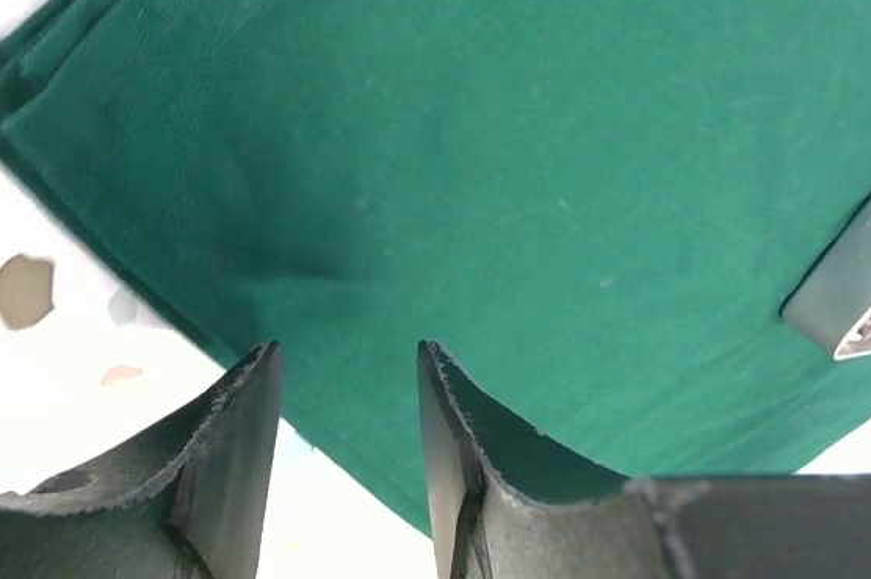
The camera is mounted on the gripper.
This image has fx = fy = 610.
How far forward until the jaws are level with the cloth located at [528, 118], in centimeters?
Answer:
Approx. 4.7 centimeters.
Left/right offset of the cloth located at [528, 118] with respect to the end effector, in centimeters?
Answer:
About 4.5 centimeters right.
